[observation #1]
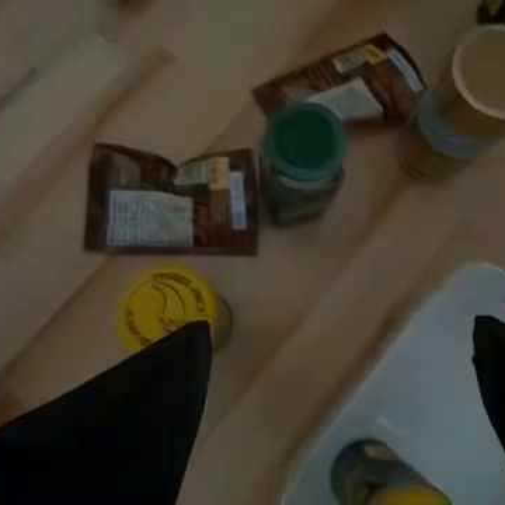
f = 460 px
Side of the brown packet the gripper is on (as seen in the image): right
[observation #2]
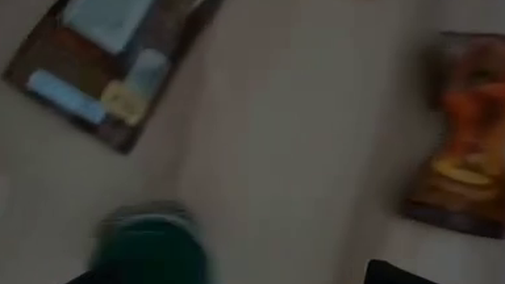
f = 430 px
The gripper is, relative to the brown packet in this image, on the right.
